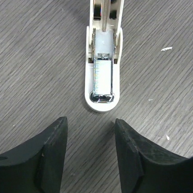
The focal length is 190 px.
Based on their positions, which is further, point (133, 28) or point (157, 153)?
point (133, 28)

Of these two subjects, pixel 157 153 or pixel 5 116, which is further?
pixel 5 116

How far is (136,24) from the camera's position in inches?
6.84

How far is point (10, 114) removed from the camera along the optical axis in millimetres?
153

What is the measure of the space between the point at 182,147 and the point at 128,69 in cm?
7.6

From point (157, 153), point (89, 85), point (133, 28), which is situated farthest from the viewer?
point (133, 28)

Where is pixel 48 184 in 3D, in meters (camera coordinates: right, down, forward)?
(-0.021, 0.038, 0.082)

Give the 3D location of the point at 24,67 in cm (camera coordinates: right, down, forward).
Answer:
(-6.0, -2.4, 16.1)

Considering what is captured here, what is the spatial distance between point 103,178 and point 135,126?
0.047 metres

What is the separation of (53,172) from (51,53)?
104mm

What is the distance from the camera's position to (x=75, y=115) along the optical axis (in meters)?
0.155

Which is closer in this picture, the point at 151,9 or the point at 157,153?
the point at 157,153

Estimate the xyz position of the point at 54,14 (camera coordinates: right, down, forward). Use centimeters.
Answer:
(-3.7, -7.2, 17.2)

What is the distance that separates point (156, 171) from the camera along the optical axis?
4.7 centimetres

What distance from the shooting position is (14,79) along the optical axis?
0.521 ft

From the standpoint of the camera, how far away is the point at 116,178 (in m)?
0.147

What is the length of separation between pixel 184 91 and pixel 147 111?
0.037 m

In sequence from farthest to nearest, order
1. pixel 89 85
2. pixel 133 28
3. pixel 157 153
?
pixel 133 28
pixel 89 85
pixel 157 153

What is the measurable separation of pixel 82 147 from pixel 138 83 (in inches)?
2.70

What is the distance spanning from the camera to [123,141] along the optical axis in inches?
3.90

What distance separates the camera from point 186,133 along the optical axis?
0.156 m

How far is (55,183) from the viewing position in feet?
0.327

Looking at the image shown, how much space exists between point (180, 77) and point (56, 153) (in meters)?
0.122
